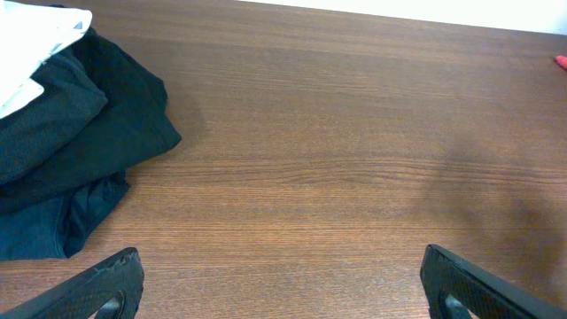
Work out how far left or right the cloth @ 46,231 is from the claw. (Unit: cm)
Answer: left: 21.6
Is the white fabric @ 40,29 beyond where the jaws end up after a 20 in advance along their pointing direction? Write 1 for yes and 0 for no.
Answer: 0
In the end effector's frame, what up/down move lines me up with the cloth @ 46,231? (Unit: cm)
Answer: down: 10.0
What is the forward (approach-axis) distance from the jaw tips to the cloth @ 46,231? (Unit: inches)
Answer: 5.2
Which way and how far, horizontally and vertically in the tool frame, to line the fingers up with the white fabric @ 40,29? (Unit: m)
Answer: left: 0.247; up: 0.064
